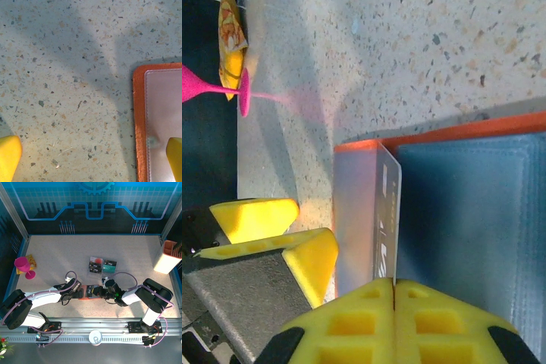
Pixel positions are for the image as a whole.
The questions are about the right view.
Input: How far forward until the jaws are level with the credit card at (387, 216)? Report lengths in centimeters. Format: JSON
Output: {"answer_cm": 2.6}
